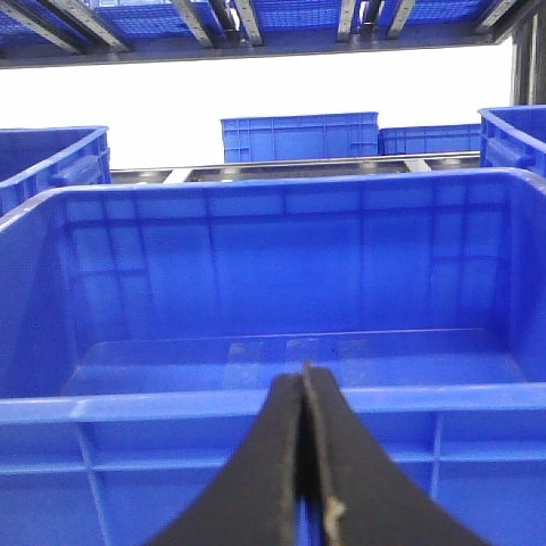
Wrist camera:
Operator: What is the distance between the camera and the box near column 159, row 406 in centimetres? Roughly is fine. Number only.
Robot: 22
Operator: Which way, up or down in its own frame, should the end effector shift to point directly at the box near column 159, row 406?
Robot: down
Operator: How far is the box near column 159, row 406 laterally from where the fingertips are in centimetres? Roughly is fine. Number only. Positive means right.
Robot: -5
